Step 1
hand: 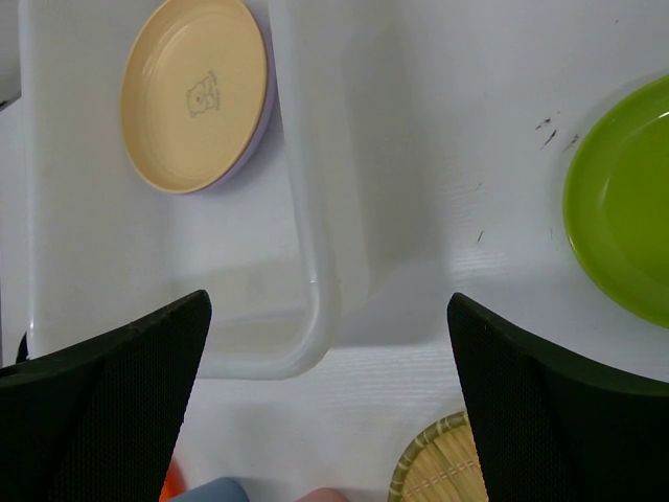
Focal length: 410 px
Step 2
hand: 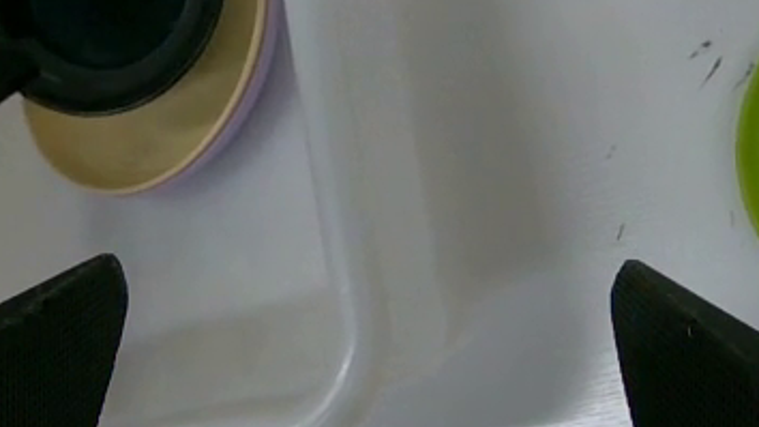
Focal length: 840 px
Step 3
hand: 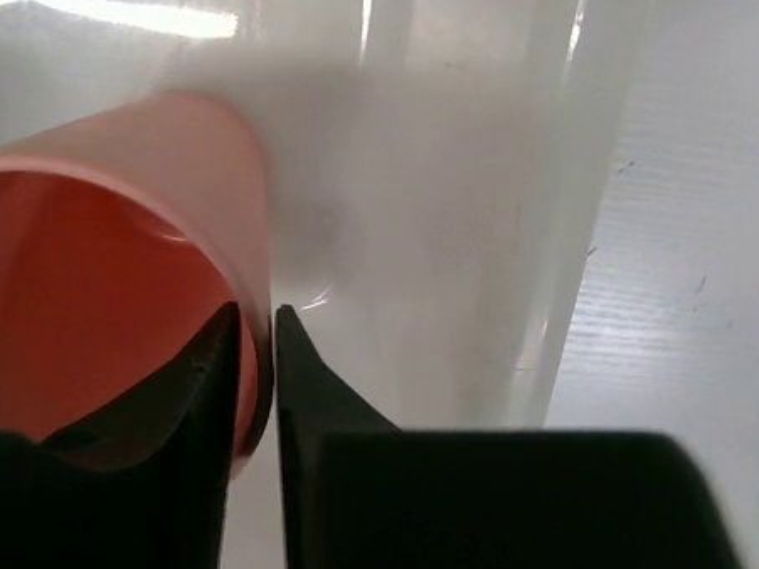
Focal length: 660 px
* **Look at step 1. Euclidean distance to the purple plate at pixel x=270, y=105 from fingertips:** 0.269 m.
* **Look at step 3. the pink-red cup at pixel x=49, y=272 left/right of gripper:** Left.
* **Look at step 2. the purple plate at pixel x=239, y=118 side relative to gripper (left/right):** Left.
